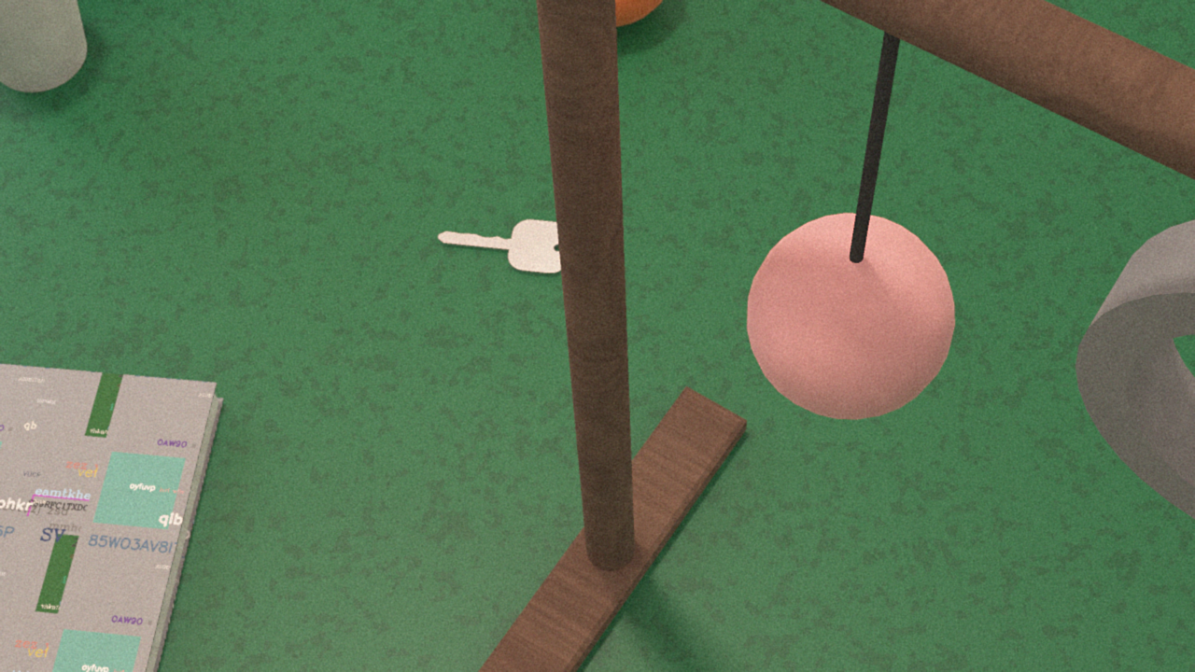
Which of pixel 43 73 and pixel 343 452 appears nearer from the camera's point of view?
pixel 343 452

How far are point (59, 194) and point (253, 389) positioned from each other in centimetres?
14.4

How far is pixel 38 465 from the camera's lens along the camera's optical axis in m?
0.78

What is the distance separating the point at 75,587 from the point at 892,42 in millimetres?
470

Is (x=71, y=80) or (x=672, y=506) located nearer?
(x=672, y=506)

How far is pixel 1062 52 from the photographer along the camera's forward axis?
0.37 meters

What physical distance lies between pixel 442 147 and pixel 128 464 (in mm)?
208

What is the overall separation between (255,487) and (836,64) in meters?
0.34

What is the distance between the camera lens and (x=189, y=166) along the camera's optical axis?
34.21 inches

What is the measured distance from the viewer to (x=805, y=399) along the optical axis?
0.49m

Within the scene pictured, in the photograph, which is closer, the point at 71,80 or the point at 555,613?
the point at 555,613

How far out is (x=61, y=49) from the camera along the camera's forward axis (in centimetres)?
87.6

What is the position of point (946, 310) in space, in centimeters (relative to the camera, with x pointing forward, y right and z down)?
(48.7, 9.0, -0.7)

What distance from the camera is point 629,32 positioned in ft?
2.96

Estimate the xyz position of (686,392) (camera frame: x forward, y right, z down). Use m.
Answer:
(0.788, 0.037, 0.024)

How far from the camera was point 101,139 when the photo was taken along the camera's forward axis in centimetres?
87.8

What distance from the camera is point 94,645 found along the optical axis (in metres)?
0.74
